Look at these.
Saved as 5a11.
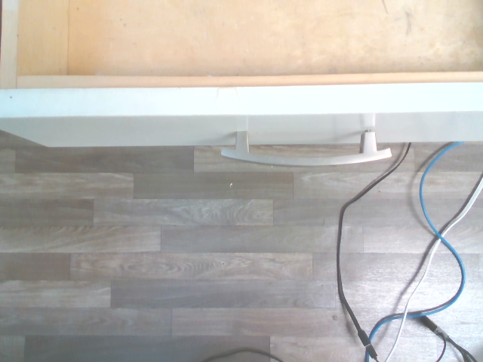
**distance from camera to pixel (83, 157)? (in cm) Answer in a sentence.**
The distance from the camera to pixel (83, 157) is 114cm.

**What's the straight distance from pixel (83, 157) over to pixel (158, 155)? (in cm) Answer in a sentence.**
As the crow flies, pixel (83, 157) to pixel (158, 155) is 19cm.

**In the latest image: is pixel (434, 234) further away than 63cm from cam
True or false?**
true

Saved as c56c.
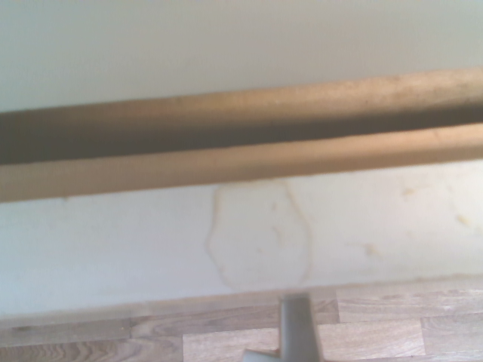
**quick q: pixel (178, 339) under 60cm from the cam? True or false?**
false

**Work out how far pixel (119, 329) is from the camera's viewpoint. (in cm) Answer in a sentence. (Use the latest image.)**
In camera coordinates, pixel (119, 329) has a depth of 88cm.

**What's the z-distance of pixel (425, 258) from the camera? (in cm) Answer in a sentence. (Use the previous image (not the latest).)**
Pixel (425, 258) is at a depth of 111cm.

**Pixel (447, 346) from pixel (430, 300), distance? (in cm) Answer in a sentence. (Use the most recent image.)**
A straight line from pixel (447, 346) to pixel (430, 300) would be 9cm long.

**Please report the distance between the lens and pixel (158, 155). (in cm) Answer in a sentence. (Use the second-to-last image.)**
Judging by eye, pixel (158, 155) is 114cm from the camera.

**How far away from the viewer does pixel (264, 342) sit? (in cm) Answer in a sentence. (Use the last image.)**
Pixel (264, 342) appears at a camera distance of 86cm.

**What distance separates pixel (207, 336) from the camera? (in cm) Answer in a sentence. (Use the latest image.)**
From where the picture was taken, pixel (207, 336) is about 86cm away.

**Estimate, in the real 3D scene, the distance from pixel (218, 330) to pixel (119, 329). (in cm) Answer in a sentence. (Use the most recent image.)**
The actual distance between pixel (218, 330) and pixel (119, 329) is close to 19cm.

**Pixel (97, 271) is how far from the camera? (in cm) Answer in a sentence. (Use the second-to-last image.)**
Pixel (97, 271) lies at roughly 113cm from the camera.

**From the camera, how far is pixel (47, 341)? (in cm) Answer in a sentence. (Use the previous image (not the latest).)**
From the lens, pixel (47, 341) is about 113cm away.

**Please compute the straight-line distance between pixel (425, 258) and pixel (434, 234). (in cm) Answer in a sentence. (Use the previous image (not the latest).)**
Going straight from pixel (425, 258) to pixel (434, 234) covers 6cm.

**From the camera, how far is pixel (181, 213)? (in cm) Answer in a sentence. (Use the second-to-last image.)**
Seen from the camera, pixel (181, 213) lies at a depth of 113cm.

